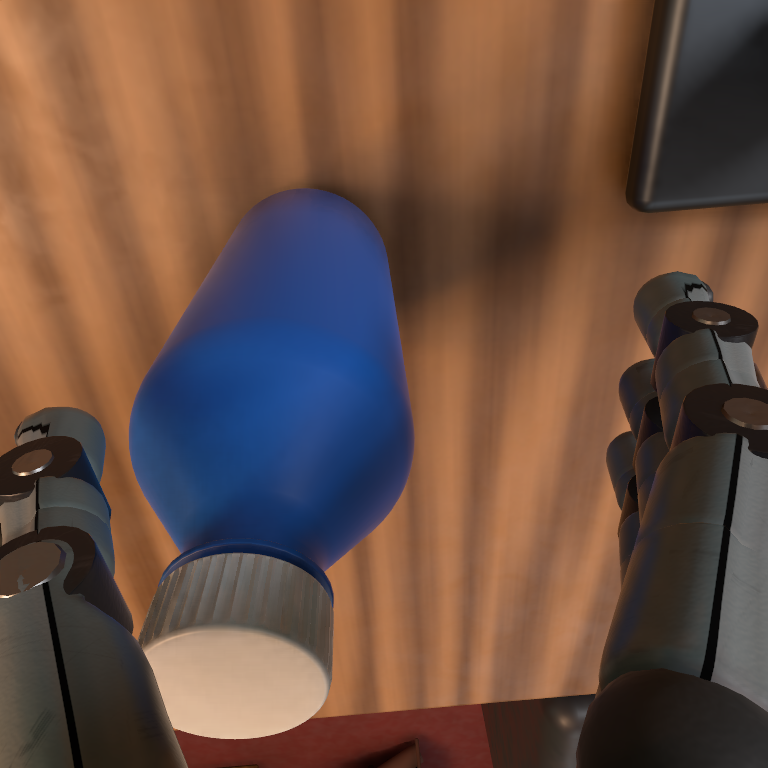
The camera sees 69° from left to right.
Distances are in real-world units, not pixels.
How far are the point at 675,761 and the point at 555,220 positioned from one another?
27.4 centimetres

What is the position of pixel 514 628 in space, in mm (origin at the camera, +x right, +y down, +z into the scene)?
(107, 200, 456)

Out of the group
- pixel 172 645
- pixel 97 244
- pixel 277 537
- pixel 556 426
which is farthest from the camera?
pixel 556 426

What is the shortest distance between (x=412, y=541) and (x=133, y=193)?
27.9cm

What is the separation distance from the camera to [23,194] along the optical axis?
26.2cm

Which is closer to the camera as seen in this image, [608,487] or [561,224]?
[561,224]

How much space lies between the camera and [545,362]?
32.5 centimetres

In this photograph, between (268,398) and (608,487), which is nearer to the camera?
(268,398)

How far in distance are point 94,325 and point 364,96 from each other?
0.182 m

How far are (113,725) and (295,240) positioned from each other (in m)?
0.160

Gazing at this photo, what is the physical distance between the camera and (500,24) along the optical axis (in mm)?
236

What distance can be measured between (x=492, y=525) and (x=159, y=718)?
34.9cm

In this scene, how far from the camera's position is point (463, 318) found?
307 mm

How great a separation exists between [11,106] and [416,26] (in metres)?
0.178

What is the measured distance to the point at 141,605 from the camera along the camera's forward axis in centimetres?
42.0

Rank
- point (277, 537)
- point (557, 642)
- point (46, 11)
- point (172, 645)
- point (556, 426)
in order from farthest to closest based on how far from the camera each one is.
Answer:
point (557, 642), point (556, 426), point (46, 11), point (277, 537), point (172, 645)

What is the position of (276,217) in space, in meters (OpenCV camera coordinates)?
(-0.042, -0.066, 0.221)

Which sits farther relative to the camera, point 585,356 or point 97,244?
point 585,356

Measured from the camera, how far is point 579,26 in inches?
9.36

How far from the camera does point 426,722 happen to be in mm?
2005

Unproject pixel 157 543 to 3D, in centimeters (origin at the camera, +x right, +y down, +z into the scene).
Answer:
(-15.7, 11.0, 38.6)

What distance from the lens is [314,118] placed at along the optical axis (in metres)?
0.251

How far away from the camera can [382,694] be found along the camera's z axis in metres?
0.498
